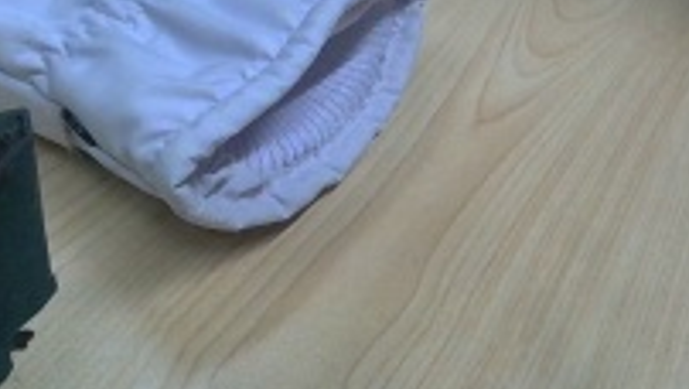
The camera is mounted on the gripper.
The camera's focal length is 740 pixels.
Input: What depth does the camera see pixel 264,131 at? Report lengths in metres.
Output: Its depth is about 0.165 m.
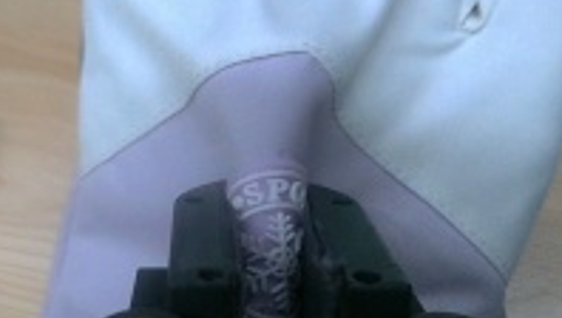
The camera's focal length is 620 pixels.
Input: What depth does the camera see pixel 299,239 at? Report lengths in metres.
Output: Its depth is about 0.093 m.
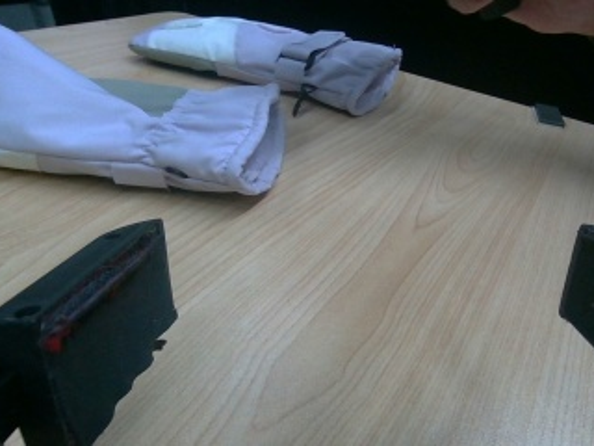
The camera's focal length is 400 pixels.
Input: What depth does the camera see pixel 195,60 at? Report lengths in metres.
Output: Its depth is about 0.359 m.
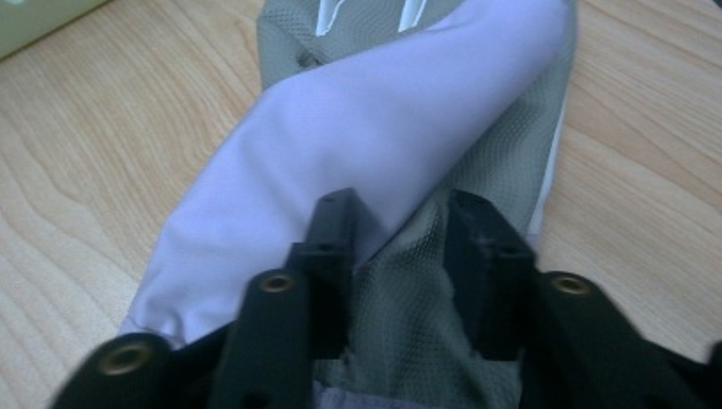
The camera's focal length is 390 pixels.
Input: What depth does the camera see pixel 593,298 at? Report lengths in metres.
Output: Its depth is about 0.065 m.
